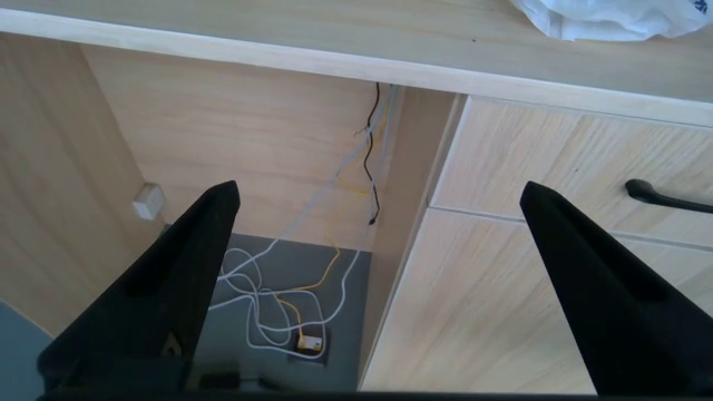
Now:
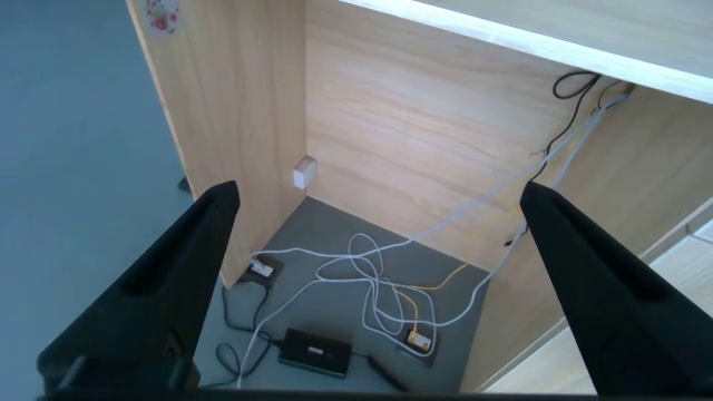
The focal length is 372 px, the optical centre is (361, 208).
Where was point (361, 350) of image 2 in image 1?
[251, 373]
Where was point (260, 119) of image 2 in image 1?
[48, 160]
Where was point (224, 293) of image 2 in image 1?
hidden
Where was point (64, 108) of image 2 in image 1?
out of view
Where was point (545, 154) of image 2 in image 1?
[366, 131]
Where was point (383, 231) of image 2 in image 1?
[253, 238]
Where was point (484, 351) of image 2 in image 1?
[364, 337]
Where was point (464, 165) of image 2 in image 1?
[304, 157]
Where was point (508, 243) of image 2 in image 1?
[372, 221]
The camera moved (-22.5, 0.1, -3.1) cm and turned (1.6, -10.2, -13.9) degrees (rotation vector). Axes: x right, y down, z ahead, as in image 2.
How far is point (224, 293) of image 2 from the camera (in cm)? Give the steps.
Match in image 1: hidden, so can't triangulate
Depth ≈ 114.6 cm
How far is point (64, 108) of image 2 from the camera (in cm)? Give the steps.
Match in image 1: out of view, so can't triangulate
Depth ≈ 160.0 cm
